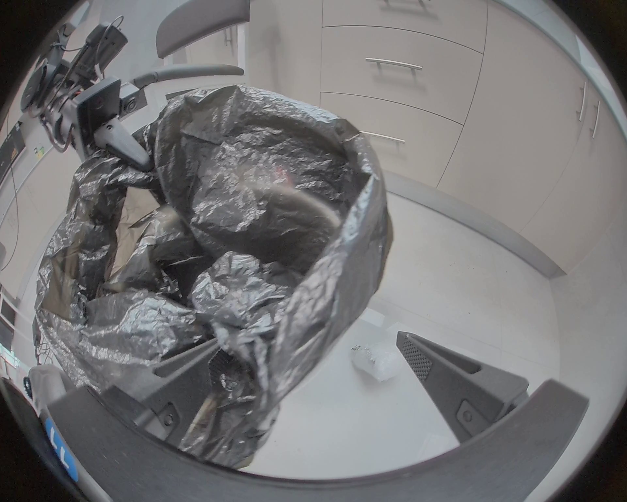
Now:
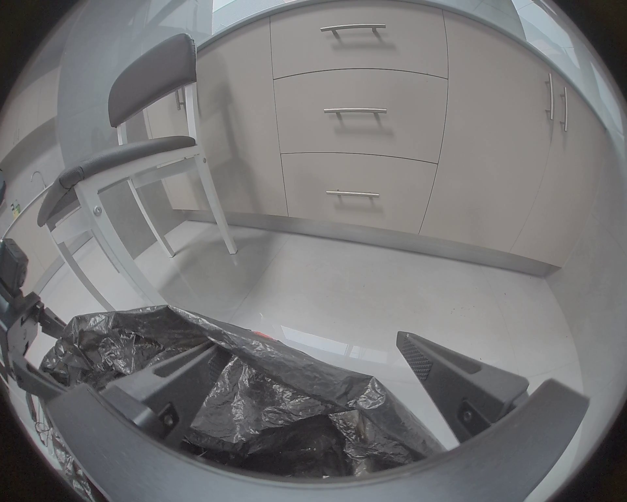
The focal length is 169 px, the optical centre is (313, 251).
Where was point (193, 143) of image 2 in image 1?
[242, 73]
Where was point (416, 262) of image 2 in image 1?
[428, 216]
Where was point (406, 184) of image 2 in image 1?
[431, 138]
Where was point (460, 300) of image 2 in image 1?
[461, 258]
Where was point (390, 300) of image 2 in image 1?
[397, 237]
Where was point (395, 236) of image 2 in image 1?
[414, 188]
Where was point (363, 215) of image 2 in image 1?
[387, 159]
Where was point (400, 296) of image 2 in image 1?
[406, 237]
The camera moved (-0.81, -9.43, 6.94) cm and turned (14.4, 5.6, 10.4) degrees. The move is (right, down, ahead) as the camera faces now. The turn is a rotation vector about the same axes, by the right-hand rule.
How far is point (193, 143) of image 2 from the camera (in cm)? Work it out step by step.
In image 1: (242, 73)
Lens distortion: too large to triangulate
Estimated depth ≈ 34.2 cm
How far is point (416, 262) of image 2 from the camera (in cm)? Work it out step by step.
In image 1: (428, 216)
Lens distortion: too large to triangulate
Estimated depth ≈ 54.9 cm
